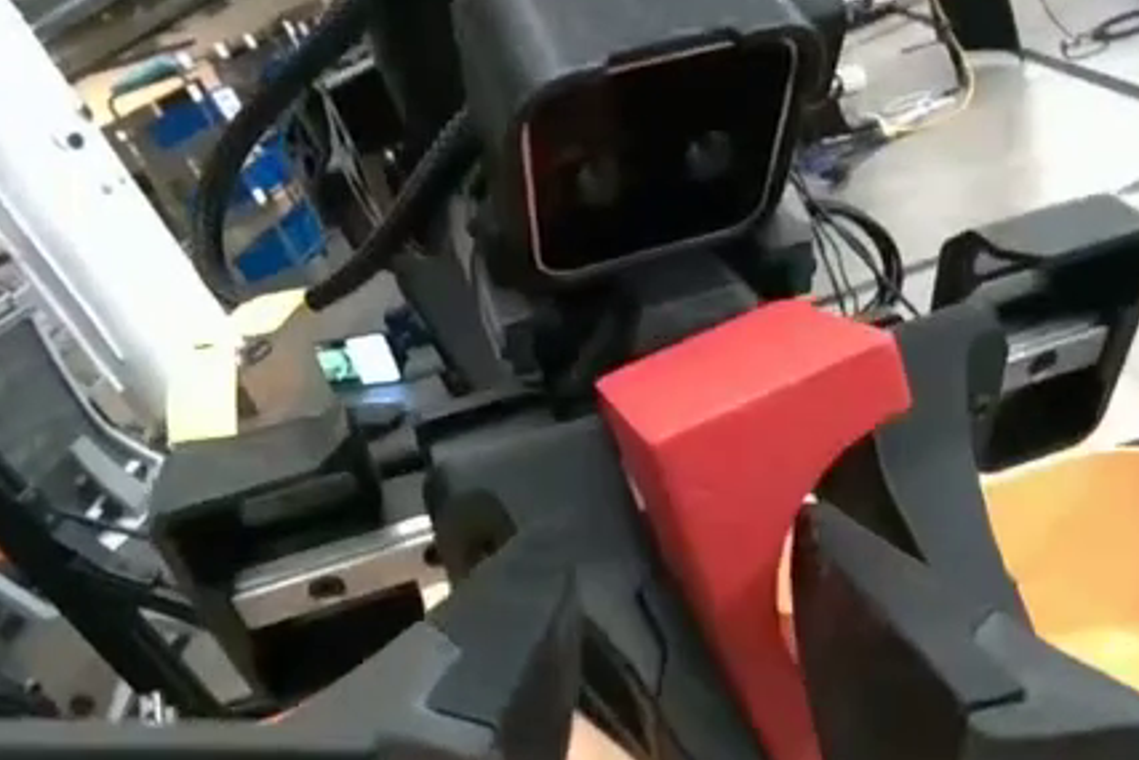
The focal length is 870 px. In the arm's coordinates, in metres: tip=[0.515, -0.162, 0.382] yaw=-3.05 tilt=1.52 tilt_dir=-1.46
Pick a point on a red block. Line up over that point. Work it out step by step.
Red block: pixel (750, 494)
Where the gripper would land: (676, 563)
Error right in the picture ~ 0.012 m
Error up in the picture ~ 0.002 m
Picture right, in the arm's axes = (cos(yaw), sin(yaw)) = (cos(-3.05), sin(-3.05)) = (-0.996, -0.091)
Picture up, in the arm's axes = (-sin(yaw), cos(yaw)) = (0.091, -0.996)
Move = error right * picture right + error up * picture up = 0.012 * (-0.996, -0.091) + 0.002 * (0.091, -0.996) = (-0.012, -0.003) m
Goal = tip + move = (0.515, -0.162) + (-0.012, -0.003) = (0.503, -0.165) m
Distance to move = sqrt((-0.012)**2 + (-0.003)**2) = 0.012 m
Lined up before moving (within 0.02 m)? 0.012 < 0.02, so yes
